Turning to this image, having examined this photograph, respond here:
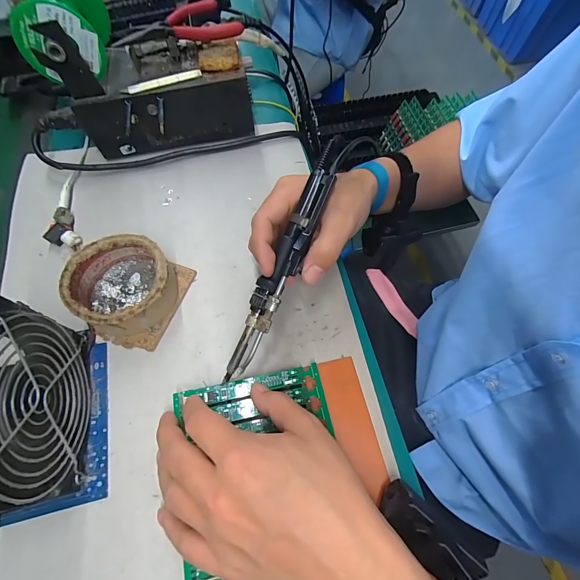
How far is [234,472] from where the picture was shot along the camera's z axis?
0.18 m

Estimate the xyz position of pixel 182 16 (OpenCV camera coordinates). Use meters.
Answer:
(-0.113, -0.288, 0.326)

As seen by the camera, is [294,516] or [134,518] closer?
[294,516]

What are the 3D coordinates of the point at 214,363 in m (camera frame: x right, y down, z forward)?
(-0.067, 0.065, 0.284)

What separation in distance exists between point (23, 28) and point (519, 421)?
0.58 metres

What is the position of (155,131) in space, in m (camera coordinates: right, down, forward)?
(-0.149, -0.176, 0.347)

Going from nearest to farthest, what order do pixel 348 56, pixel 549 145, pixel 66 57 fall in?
pixel 549 145 < pixel 66 57 < pixel 348 56

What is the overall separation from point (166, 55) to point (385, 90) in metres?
2.42

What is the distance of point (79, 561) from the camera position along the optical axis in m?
0.23

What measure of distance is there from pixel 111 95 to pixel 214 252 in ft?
0.60

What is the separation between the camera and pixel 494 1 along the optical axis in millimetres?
1660

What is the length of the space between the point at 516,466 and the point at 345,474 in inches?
10.62

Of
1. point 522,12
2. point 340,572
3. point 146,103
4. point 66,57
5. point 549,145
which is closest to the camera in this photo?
point 340,572

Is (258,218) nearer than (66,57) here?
Yes

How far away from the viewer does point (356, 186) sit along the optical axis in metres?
0.28

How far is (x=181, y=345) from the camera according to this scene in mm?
290

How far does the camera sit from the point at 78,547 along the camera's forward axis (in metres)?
0.23

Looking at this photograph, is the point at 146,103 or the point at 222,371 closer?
the point at 222,371

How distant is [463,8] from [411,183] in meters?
2.33

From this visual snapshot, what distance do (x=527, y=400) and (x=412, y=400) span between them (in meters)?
0.18

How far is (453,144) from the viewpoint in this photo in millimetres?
363

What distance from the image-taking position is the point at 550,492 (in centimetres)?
30.2

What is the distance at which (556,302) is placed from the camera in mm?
261
